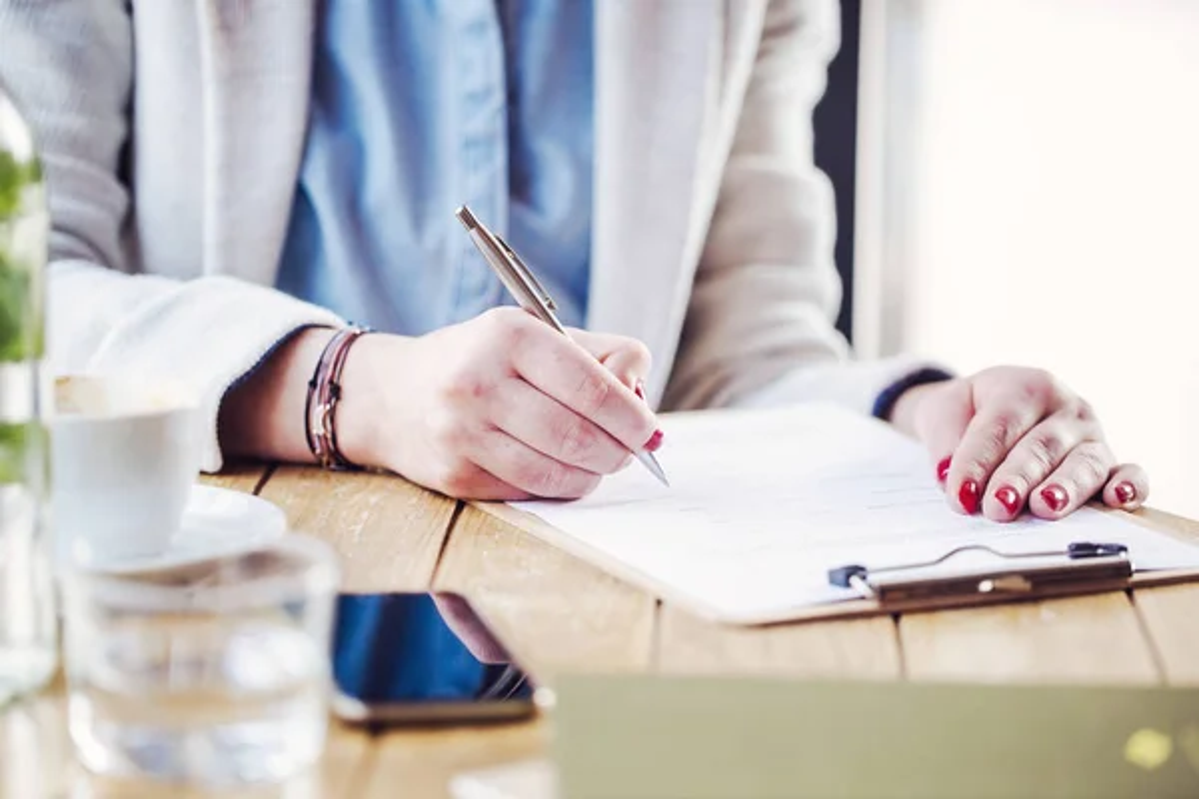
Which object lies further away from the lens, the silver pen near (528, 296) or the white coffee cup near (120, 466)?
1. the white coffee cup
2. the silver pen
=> 2
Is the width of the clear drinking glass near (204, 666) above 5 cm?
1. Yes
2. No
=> 1
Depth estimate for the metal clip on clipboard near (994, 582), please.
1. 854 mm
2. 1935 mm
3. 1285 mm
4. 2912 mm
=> 1
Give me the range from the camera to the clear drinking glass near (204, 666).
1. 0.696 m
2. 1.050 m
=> 1
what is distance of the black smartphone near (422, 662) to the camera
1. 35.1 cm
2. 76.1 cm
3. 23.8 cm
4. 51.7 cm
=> 2
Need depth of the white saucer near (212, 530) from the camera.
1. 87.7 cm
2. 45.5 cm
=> 1
